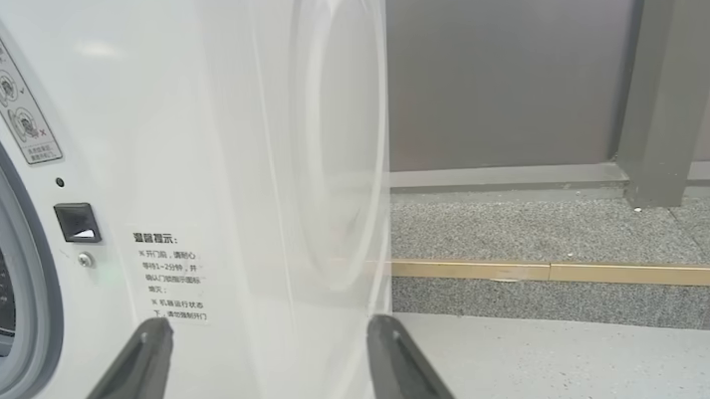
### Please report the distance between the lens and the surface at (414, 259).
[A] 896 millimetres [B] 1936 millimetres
[A] 896 millimetres

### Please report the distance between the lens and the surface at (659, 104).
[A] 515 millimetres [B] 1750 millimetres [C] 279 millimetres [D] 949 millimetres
[D] 949 millimetres

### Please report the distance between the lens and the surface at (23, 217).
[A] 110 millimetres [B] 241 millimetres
[B] 241 millimetres

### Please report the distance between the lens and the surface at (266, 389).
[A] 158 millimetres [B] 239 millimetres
[B] 239 millimetres

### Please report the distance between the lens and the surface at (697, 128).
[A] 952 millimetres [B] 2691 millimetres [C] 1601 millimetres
[A] 952 millimetres

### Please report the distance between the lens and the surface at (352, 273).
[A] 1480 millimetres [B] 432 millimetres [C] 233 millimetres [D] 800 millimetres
[B] 432 millimetres

